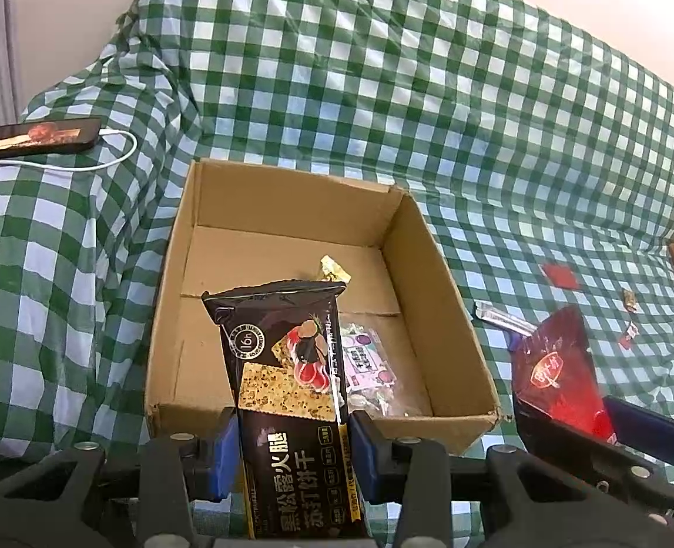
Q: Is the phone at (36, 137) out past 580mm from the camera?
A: no
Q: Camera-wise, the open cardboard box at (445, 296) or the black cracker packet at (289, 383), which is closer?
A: black cracker packet
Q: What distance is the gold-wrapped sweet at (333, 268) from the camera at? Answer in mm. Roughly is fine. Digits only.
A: 502
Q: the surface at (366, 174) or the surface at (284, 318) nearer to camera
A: surface at (284, 318)
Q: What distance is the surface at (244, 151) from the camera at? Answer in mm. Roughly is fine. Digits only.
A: 767
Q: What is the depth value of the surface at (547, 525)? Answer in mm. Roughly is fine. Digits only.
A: 59
